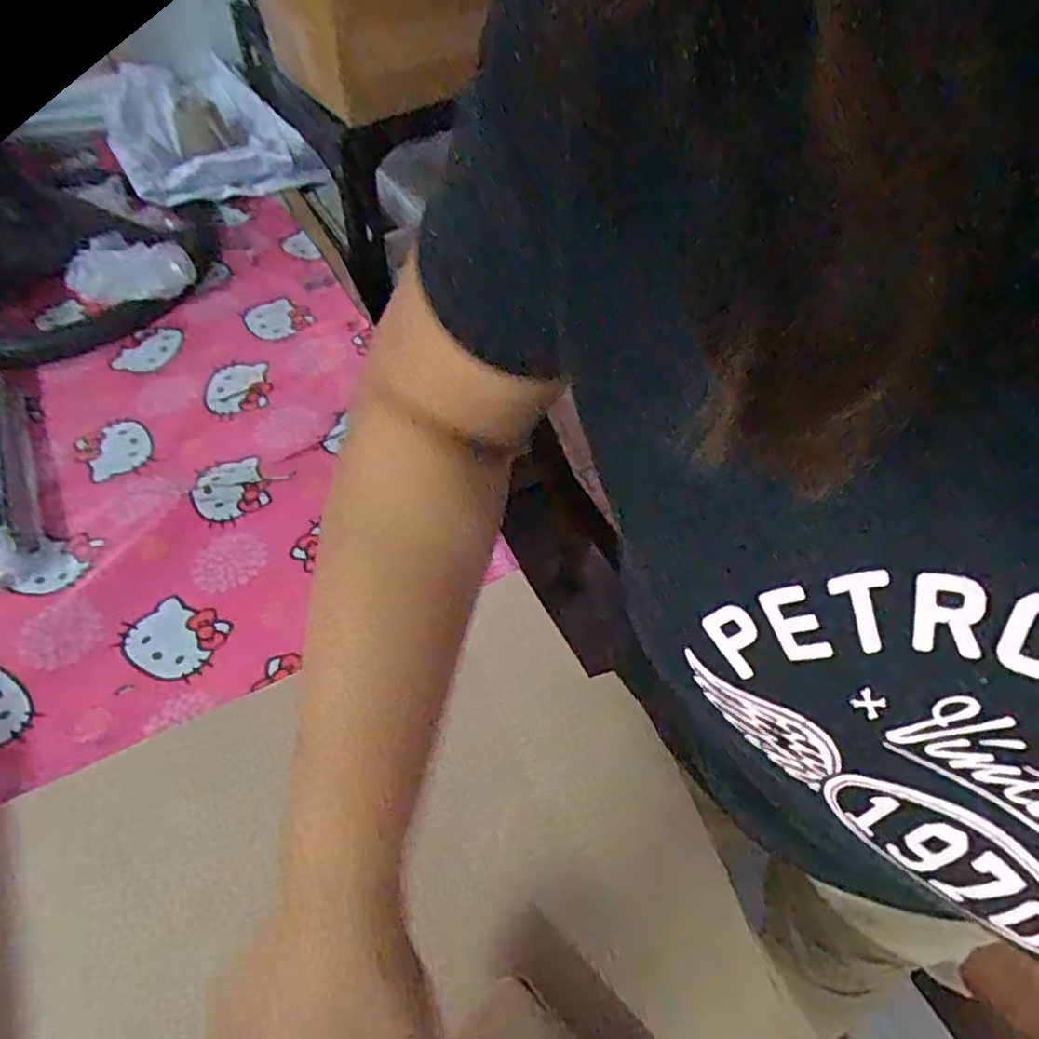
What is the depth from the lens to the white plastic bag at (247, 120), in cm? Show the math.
Edge pixels: (111, 151), (315, 152)
Actual size across the view: about 29.8 cm
Apparent size = sqrt((315 - 111)^2 + (152 - 151)^2) = 204 px
Focal length: about 710 px
Depth = focal length * actual size / apparent size = 710 * 29.8 / 204 = 103.7 cm
